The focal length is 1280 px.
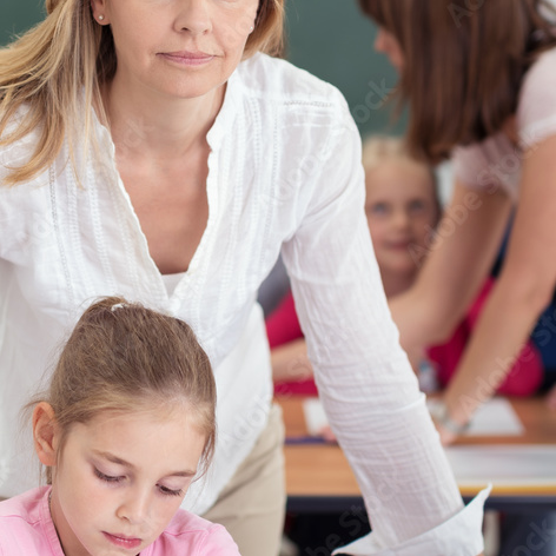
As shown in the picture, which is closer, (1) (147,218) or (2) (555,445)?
(1) (147,218)

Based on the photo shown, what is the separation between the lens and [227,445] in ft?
5.56

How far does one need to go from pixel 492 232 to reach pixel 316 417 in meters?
0.52

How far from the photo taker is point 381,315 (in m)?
1.59

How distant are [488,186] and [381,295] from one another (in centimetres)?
103

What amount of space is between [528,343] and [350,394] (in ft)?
4.65

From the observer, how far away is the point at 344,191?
5.10 ft

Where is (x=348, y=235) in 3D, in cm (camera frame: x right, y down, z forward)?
(8, -5, 156)

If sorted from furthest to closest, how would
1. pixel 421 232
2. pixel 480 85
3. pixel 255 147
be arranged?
pixel 421 232 → pixel 480 85 → pixel 255 147

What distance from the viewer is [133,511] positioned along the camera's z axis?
1.25m

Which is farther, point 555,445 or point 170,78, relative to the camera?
point 555,445

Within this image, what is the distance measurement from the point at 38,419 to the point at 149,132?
38 centimetres

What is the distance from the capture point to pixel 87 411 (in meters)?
1.29

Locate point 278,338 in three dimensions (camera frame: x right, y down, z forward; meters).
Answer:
(0.00, 0.14, 3.02)

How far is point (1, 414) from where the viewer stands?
5.20 ft

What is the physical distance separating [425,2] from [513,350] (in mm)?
647

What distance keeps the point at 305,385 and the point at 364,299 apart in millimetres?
1359

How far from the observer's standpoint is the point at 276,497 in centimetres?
180

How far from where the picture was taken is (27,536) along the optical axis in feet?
4.36

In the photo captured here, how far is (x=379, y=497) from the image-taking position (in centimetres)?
163

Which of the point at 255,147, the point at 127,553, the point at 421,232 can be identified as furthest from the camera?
the point at 421,232

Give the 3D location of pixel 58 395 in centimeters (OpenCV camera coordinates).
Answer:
(-23, 12, 134)
